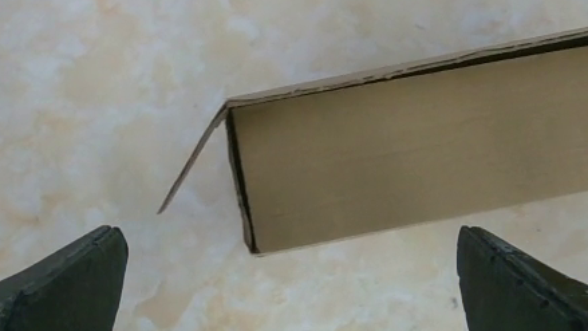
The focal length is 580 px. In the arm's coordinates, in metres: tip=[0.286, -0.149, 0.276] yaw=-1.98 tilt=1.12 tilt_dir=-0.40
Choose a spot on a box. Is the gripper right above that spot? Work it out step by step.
Box: at (456, 134)
Where the gripper would land: (294, 289)
Offset right in the picture ≈ 0.067 m
Offset up in the picture ≈ 0.054 m
Picture right, in the arm's axes = (cos(yaw), sin(yaw)) = (cos(-1.98), sin(-1.98)) = (-0.398, -0.917)
Picture up, in the arm's axes = (-sin(yaw), cos(yaw)) = (0.917, -0.398)
Move = offset right × picture right + offset up × picture up = 0.067 × (-0.398, -0.917) + 0.054 × (0.917, -0.398) = (0.023, -0.083) m
New position = tip + move = (0.286, -0.149) + (0.023, -0.083) = (0.309, -0.232) m
Length of the move = √(0.023² + (-0.083)²) = 0.086 m
Lined up (within 0.02 m)? 0.086 ≥ 0.02, so no
